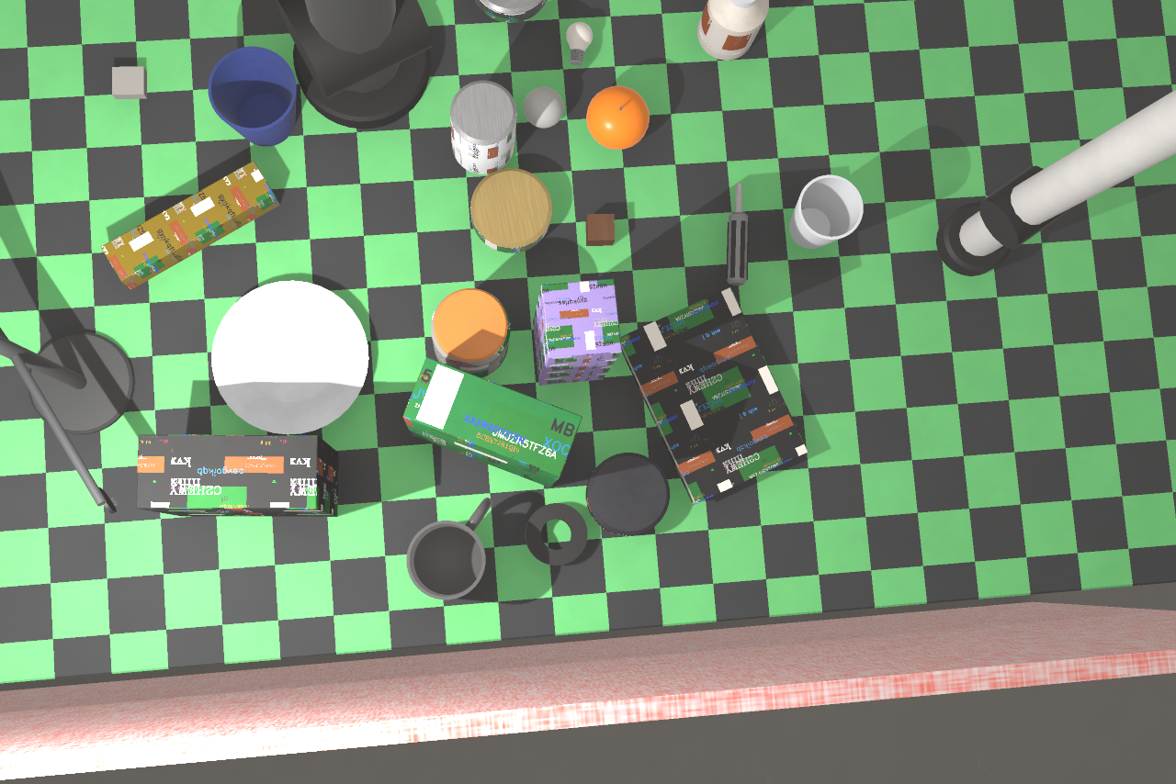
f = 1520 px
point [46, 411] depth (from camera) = 1.3 metres
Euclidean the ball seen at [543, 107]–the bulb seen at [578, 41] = 0.1 metres
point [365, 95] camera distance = 1.6 metres
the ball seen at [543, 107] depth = 1.6 metres
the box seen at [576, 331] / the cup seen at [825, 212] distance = 0.4 metres
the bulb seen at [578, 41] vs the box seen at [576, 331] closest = the box
